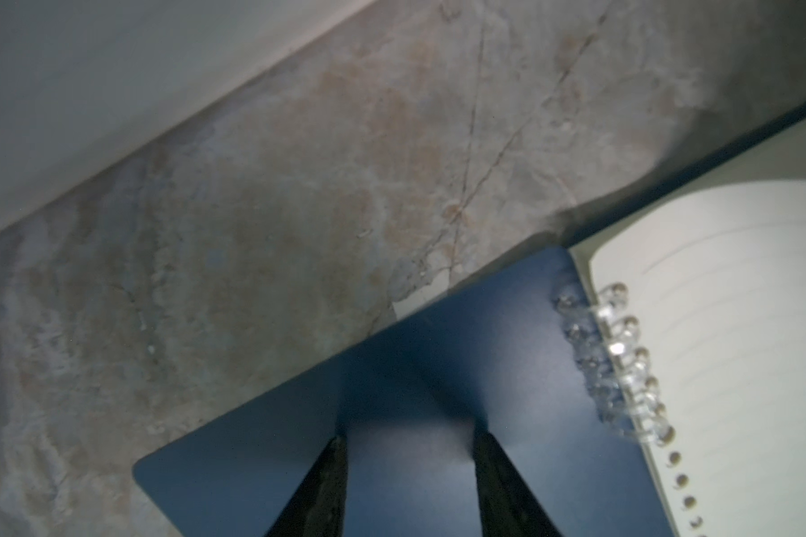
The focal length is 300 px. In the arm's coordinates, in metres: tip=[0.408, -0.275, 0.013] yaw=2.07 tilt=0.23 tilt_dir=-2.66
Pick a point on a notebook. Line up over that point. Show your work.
Notebook: at (641, 359)
Going straight down, the gripper lands at: (411, 439)
Gap right in the picture ~ 0.070 m
Gap up in the picture ~ 0.026 m
Picture right, in the arm's axes = (cos(yaw), sin(yaw)) = (cos(2.07), sin(2.07)) = (-0.479, 0.878)
Picture up, in the arm's axes = (-sin(yaw), cos(yaw)) = (-0.878, -0.479)
Move = gap right * picture right + gap up * picture up = 0.070 * (-0.479, 0.878) + 0.026 * (-0.878, -0.479) = (-0.056, 0.049) m
New position = tip + move = (0.408, -0.275) + (-0.056, 0.049) = (0.352, -0.226) m
Length of the move = sqrt((-0.056)**2 + 0.049**2) = 0.074 m
Already lined up (within 0.02 m)? 0.074 >= 0.02, so no
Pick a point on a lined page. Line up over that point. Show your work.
Lined page: at (731, 263)
Going straight down, the gripper lands at: (411, 439)
Gap right in the picture ~ 0.090 m
Gap up in the picture ~ 0.054 m
Picture right, in the arm's axes = (cos(yaw), sin(yaw)) = (cos(2.07), sin(2.07)) = (-0.479, 0.878)
Picture up, in the arm's axes = (-sin(yaw), cos(yaw)) = (-0.878, -0.479)
Move = gap right * picture right + gap up * picture up = 0.090 * (-0.479, 0.878) + 0.054 * (-0.878, -0.479) = (-0.091, 0.053) m
New position = tip + move = (0.408, -0.275) + (-0.091, 0.053) = (0.317, -0.222) m
Length of the move = sqrt((-0.091)**2 + 0.053**2) = 0.105 m
Already lined up (within 0.02 m)? 0.105 >= 0.02, so no
